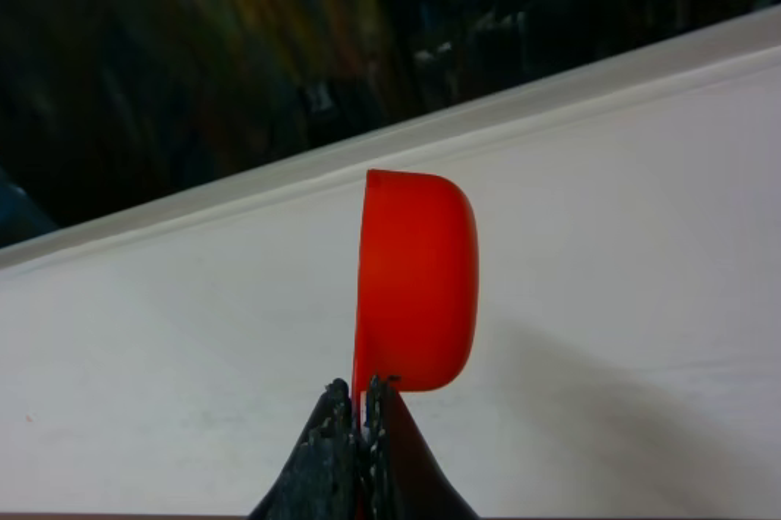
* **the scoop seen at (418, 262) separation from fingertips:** 4 centimetres
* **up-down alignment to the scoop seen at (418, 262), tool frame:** 3 centimetres up
